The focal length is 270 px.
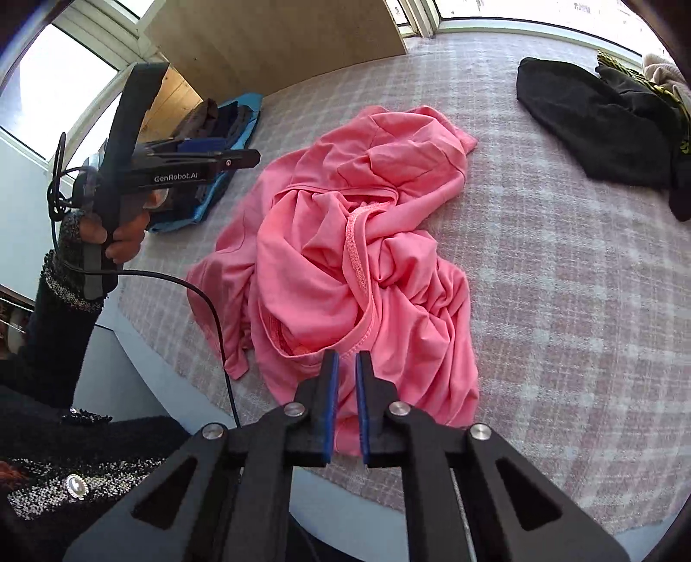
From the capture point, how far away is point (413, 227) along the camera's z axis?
0.643 ft

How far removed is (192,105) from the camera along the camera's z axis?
1.805 ft

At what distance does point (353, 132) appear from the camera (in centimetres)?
23.9

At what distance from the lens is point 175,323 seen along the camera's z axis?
341 mm

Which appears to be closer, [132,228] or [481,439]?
[481,439]

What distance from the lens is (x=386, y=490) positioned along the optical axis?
0.157 m

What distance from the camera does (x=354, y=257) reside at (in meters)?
0.173

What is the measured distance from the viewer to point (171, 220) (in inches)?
15.74

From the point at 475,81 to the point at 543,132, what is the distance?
13.0cm

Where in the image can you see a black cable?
(216, 311)

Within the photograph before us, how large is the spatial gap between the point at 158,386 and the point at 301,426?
0.396 meters

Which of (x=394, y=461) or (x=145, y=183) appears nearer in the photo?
(x=394, y=461)

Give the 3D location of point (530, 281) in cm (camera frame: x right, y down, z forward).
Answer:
(13.6, -0.5, 15.8)

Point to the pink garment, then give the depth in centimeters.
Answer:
(328, 242), 18.4 centimeters

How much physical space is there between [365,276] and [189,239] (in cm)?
36.5

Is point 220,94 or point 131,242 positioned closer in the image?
point 131,242

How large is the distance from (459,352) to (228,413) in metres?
0.238

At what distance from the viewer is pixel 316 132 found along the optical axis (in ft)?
1.079

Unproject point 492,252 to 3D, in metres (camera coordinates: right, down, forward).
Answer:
(0.113, -0.027, 0.178)
